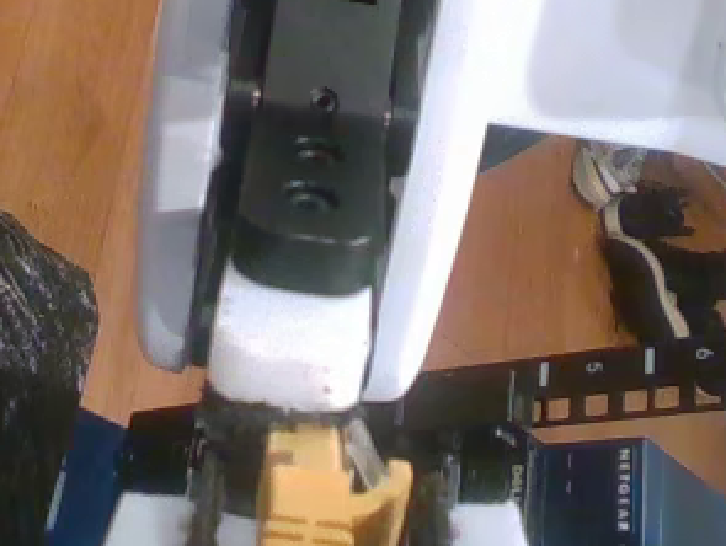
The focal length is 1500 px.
Comparing the point at [591, 197] with the point at [87, 520], the object at greater depth is the point at [591, 197].
The actual distance between the point at [87, 520] and the point at [75, 126] is close to 4 feet.
The estimated distance from the point at [685, 284] to the point at [45, 82] is 7 feet.
The point at [471, 399] lies at roughly 2 feet from the camera.
The distance between the lens and the point at [45, 82] is 6 feet.
The point at [87, 114] has a depth from the camera of 6 feet.
Comparing the point at [75, 126] with the point at [685, 284], the object at greater depth is the point at [685, 284].
